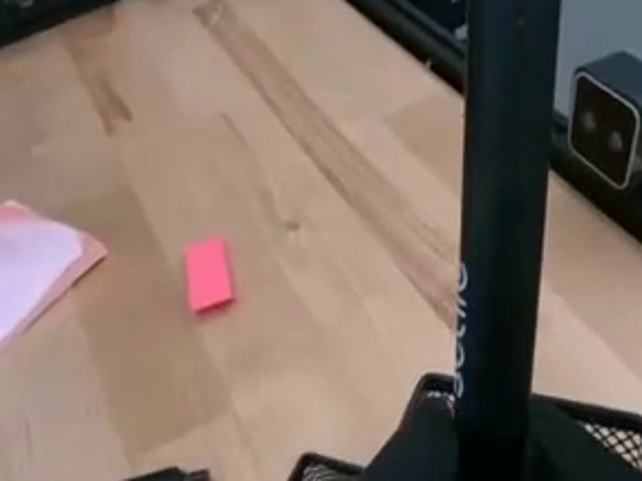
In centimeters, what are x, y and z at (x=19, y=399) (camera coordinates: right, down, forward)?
(-13.5, 7.2, 33.5)

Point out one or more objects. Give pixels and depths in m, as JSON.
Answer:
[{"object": "black pen", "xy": [502, 213], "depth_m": 0.082}]

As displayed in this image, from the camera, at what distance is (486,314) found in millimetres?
85

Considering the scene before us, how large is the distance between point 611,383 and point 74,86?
0.428m

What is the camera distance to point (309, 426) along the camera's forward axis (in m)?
0.286

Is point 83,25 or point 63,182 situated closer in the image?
point 63,182

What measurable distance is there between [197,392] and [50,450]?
0.065 meters

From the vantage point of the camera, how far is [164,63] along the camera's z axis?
53.7 centimetres

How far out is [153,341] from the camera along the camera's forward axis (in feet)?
1.117

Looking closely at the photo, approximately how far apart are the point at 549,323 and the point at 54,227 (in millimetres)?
253

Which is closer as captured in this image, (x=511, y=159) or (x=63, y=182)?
(x=511, y=159)

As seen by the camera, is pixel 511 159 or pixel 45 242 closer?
pixel 511 159

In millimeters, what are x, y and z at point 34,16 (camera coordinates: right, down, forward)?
(-224, -175, 615)

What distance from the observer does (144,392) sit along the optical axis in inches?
12.60

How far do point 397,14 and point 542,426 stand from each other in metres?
0.454

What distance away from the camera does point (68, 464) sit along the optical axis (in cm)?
30.2

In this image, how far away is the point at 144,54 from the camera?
1.813 feet

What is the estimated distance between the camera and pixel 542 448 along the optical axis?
0.083 metres
